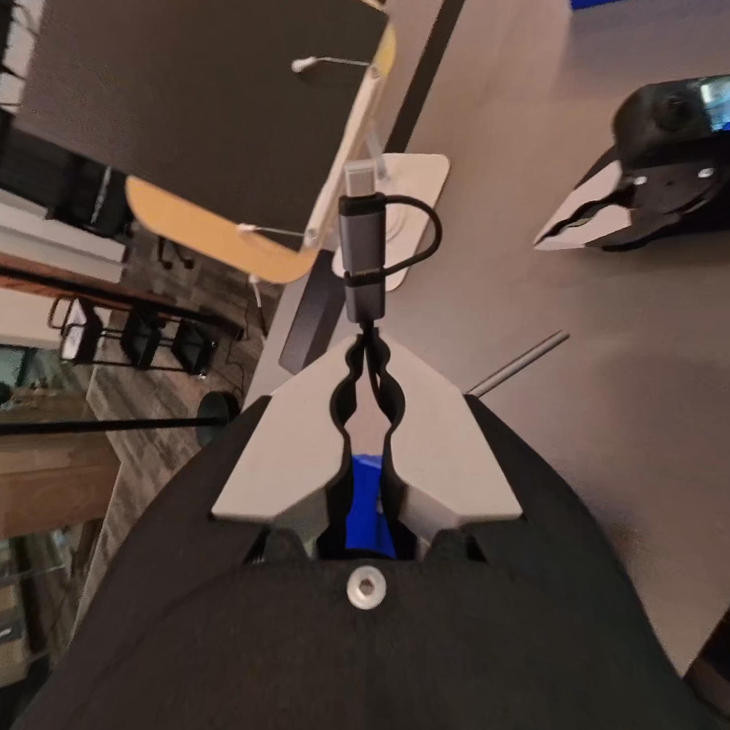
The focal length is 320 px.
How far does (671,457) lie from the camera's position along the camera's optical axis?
313mm

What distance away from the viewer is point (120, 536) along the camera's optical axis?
2659 mm

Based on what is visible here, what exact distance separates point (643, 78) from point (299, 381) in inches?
21.41

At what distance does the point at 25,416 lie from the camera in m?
2.903

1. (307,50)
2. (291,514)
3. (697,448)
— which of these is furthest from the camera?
(307,50)

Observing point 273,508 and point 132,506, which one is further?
point 132,506

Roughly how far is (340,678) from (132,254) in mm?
4180

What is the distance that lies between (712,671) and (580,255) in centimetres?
107.5

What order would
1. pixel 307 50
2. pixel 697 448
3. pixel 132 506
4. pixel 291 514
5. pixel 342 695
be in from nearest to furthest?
pixel 342 695, pixel 291 514, pixel 697 448, pixel 307 50, pixel 132 506

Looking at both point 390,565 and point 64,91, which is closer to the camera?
point 390,565

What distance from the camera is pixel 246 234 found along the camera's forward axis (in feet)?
1.343

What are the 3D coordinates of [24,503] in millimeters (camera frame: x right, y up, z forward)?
(-2549, -1038, 2395)

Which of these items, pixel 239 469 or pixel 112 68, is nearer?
pixel 239 469

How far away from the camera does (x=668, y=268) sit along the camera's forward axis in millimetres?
331

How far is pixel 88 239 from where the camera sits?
3.073m

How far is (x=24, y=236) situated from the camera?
2.797m

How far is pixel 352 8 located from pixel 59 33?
339mm

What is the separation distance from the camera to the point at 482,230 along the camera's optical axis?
0.454 metres

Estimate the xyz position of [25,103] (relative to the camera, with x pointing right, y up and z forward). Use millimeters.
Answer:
(-401, 310, 383)

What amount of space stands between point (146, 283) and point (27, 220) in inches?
39.67

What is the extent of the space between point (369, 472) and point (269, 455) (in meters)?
0.428

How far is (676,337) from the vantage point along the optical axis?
321 millimetres

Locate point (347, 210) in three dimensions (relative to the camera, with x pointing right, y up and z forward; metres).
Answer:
(-0.007, 0.060, 0.125)
